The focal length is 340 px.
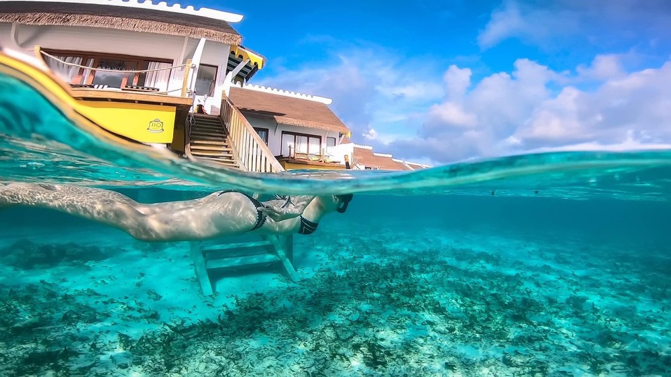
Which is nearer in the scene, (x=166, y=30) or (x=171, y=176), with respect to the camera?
(x=171, y=176)

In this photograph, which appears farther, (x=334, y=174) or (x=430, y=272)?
(x=430, y=272)

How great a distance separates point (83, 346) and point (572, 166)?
9.82 meters

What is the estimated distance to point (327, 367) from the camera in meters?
5.23

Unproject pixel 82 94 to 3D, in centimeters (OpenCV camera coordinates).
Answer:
(-783, -289, 1060)

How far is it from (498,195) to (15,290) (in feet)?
74.8

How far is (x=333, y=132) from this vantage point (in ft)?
70.9

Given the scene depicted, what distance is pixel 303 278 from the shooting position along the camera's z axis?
9.36 meters

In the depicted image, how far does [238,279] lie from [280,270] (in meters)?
1.13

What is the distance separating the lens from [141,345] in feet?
18.1

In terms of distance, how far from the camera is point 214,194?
5.30 m

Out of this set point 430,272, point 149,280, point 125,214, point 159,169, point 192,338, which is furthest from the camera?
point 430,272

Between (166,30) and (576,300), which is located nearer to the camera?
(576,300)

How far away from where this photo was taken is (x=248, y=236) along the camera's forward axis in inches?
571

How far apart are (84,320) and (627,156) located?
11.0m

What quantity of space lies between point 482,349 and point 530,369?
0.80 metres

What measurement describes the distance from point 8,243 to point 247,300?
562 inches

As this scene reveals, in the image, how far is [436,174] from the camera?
6.90m

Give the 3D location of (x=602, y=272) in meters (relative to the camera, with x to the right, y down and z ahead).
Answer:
(11.76, 3.67, 15.08)

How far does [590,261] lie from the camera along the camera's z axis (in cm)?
1781

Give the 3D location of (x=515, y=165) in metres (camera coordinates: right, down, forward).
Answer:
(3.47, -0.45, 6.59)

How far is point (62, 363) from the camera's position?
4.88m

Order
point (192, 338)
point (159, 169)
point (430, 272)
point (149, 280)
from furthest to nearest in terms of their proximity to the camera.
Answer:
point (430, 272)
point (149, 280)
point (159, 169)
point (192, 338)
